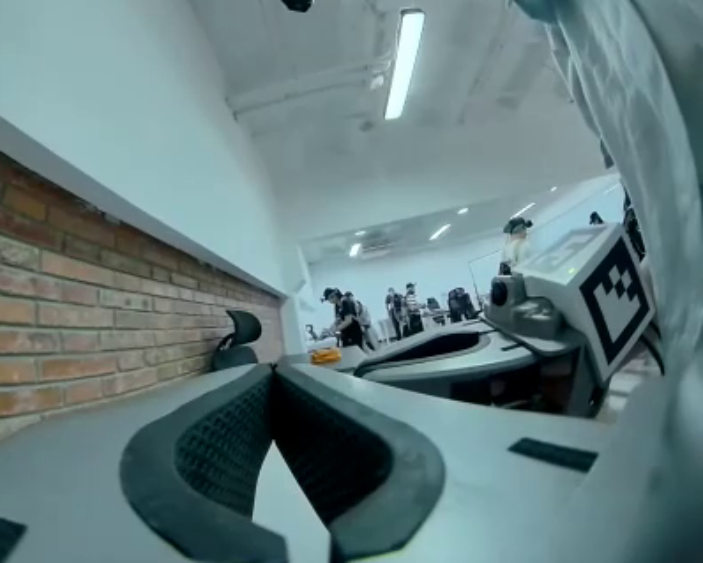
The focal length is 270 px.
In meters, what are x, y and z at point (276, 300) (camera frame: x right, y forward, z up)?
(-0.849, 3.018, -0.238)

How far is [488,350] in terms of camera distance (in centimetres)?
17.3

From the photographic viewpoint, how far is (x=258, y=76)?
1914 millimetres

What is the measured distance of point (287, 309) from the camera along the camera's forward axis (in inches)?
123.83

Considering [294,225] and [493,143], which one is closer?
[294,225]

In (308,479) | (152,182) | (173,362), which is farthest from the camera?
(173,362)

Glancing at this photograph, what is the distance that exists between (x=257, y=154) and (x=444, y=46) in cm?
236.7

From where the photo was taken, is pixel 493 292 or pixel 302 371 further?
pixel 493 292

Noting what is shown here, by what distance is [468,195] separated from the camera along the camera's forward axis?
11.795 feet

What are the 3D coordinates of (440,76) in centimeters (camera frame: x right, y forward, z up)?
(120.1, 270.5, 233.0)

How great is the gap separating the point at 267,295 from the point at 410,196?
2.231 meters

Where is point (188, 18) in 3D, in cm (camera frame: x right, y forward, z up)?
(-90.6, 97.7, 165.8)

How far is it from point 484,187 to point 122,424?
4291 mm

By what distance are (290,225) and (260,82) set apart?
1.717m

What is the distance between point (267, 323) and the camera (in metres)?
2.408

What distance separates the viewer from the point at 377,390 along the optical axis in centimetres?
9.0

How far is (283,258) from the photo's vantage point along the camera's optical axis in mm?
3143

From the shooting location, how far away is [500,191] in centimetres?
366.5

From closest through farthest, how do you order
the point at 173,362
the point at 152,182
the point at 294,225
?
1. the point at 152,182
2. the point at 173,362
3. the point at 294,225

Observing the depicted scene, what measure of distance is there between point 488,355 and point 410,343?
0.198 ft

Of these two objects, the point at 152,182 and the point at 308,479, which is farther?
the point at 152,182

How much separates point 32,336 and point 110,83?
0.681 metres

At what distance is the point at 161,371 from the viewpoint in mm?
745
